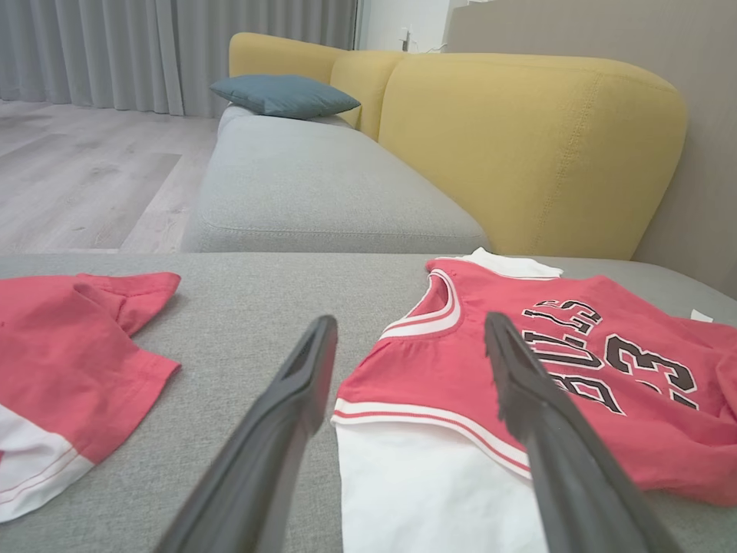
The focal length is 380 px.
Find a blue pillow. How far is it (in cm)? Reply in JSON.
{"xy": [294, 97], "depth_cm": 151.7}
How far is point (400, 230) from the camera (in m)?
0.675
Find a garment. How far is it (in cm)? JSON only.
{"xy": [417, 435], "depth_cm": 22.7}
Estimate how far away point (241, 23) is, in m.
2.939
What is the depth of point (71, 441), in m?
0.180
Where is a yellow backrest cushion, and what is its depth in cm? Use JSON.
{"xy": [543, 135], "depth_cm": 68.0}
